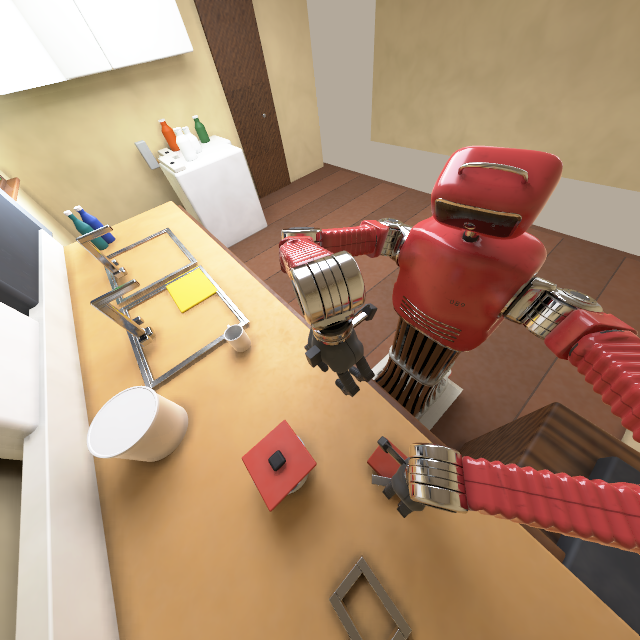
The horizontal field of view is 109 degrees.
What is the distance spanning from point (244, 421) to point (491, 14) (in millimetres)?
4838

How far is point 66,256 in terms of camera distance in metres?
1.536

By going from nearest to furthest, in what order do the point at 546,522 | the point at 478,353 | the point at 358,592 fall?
the point at 546,522 → the point at 358,592 → the point at 478,353

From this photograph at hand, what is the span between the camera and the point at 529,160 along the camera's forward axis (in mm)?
376

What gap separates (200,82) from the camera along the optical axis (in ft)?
8.417

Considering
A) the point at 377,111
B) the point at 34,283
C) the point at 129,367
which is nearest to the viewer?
the point at 129,367

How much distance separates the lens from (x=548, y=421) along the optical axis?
0.711 m

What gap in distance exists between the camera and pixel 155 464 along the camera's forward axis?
27.14 inches

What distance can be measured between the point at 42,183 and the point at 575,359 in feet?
12.998

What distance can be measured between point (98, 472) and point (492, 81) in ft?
16.659

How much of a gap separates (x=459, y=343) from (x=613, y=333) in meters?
0.323

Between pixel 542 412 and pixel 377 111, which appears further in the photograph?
pixel 377 111

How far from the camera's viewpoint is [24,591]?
451mm

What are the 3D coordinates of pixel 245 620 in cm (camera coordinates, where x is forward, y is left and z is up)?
(48.3, 15.7, -63.5)

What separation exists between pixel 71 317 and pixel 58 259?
619 mm

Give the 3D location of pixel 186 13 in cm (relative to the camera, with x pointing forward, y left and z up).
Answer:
(224.3, 130.9, 300.5)

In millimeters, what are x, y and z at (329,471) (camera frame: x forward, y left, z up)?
(622, -26, -412)

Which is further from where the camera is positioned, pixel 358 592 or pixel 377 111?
pixel 377 111

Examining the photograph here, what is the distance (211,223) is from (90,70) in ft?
4.483

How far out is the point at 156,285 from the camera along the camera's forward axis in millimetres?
1218

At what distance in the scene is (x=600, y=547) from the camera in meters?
0.507

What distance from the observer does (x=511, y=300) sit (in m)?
0.521

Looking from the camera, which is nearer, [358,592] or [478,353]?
[358,592]
